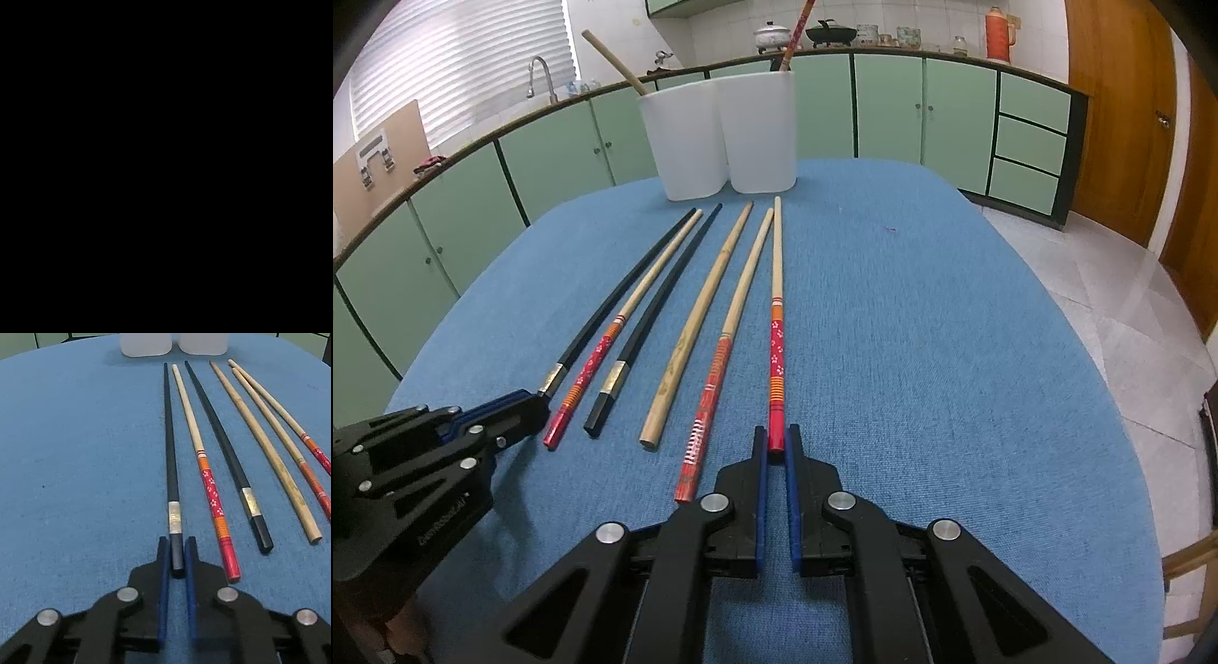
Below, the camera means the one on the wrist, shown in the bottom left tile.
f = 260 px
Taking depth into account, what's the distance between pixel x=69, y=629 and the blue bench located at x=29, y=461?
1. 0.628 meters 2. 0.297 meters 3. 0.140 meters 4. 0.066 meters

3

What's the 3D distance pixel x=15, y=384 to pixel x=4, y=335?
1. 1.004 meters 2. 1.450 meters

2

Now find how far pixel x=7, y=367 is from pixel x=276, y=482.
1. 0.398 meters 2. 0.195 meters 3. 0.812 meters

1

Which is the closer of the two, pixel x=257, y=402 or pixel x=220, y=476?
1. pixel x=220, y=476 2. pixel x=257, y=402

1

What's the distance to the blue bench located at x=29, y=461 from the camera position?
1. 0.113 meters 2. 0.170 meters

2

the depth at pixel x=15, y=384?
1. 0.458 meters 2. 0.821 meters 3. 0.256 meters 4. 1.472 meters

3

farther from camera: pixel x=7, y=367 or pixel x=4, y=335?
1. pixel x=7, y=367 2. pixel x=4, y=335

2

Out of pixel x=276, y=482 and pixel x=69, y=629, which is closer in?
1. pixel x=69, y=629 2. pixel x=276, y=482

1

